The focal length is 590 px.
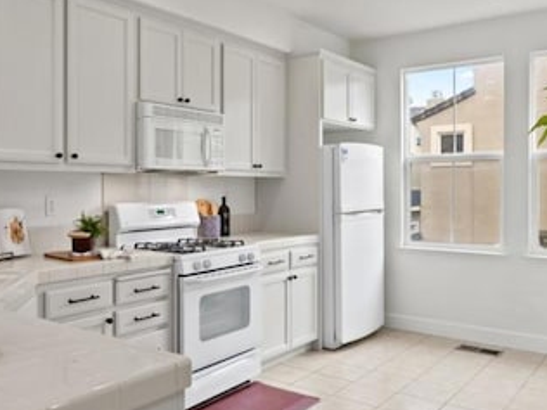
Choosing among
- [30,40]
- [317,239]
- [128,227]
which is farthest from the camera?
[317,239]

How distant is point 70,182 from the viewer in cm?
346

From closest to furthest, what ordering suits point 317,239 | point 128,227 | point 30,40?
1. point 30,40
2. point 128,227
3. point 317,239

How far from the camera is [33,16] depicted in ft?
9.54

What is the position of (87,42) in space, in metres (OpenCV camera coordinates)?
(-1.03, -0.90, 3.18)

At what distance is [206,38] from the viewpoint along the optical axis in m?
4.01

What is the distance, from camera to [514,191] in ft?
15.9

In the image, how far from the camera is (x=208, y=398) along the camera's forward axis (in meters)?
3.49

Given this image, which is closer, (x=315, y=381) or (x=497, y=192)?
(x=315, y=381)

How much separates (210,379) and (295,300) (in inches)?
43.7

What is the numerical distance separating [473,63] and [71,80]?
3355 millimetres

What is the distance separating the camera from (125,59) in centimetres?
341

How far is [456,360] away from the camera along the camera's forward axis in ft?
14.7

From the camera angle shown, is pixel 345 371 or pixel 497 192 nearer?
pixel 345 371

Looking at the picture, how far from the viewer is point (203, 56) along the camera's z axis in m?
3.99

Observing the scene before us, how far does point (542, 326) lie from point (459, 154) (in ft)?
4.94

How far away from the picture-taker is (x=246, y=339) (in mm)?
3828

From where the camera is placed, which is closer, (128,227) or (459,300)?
(128,227)

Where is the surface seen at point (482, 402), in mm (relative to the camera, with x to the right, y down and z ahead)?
(1246, 1184, 3656)

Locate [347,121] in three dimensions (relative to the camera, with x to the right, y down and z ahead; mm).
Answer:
(609, -700, 5000)

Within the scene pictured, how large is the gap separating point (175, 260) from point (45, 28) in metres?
1.42

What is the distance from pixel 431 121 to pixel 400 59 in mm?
631

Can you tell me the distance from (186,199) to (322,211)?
1.09 metres
